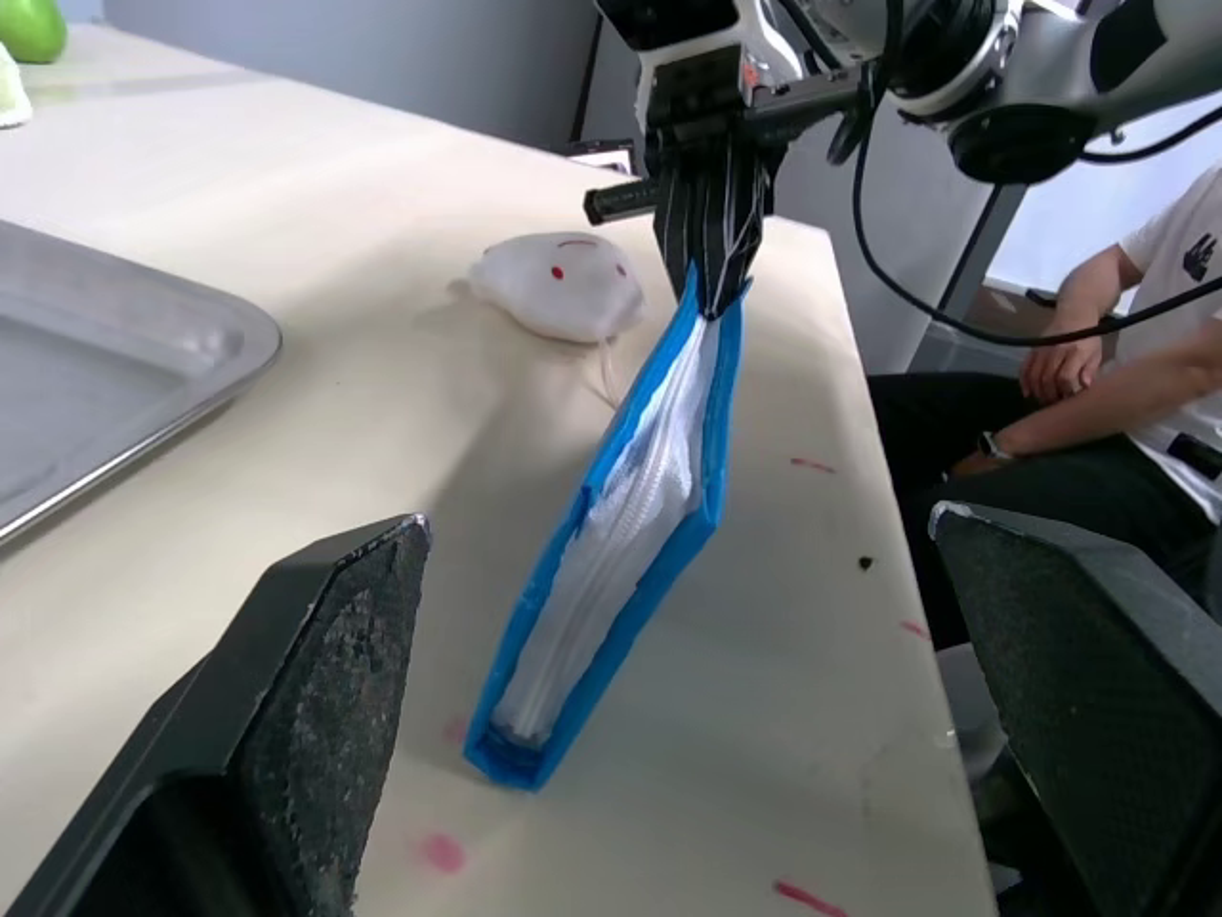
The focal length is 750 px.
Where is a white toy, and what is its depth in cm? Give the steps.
Position in the image: (558, 287)
Edge pixels: (469, 272), (642, 296)
Apparent size = sqrt((642 - 469)^2 + (296 - 272)^2) = 175 px
Real size: about 9.1 cm
Distance from the camera = focal length * real size / apparent size = 750 * 9.1 / 175 = 39.0 cm
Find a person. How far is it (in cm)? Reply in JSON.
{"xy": [1127, 365], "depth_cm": 98.6}
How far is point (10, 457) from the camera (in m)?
0.227
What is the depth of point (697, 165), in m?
0.270
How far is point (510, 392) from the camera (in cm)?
32.1
